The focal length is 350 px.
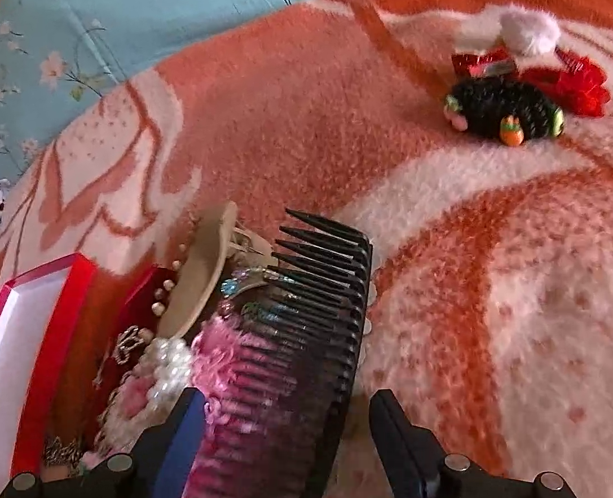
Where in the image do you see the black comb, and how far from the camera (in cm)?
(296, 403), 11.2 cm

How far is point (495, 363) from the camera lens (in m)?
0.109

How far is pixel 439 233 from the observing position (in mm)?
151

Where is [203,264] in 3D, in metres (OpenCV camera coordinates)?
(-0.051, 0.007, 0.170)

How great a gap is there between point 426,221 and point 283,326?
0.082 m

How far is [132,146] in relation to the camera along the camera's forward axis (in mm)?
399

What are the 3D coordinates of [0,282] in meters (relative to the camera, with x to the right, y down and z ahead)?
(-0.504, 0.030, 0.411)

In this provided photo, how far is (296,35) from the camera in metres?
0.350

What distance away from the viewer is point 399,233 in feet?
0.523

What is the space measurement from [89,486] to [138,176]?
377 millimetres

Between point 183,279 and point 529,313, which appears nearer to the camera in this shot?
point 529,313

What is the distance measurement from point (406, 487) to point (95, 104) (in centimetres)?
57.4

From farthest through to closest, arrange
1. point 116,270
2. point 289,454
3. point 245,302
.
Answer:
point 116,270, point 245,302, point 289,454

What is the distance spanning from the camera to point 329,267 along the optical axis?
13.7cm

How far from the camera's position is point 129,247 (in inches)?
12.39

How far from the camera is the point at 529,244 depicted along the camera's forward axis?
0.130m

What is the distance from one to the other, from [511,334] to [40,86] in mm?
664

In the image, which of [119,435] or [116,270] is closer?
[119,435]
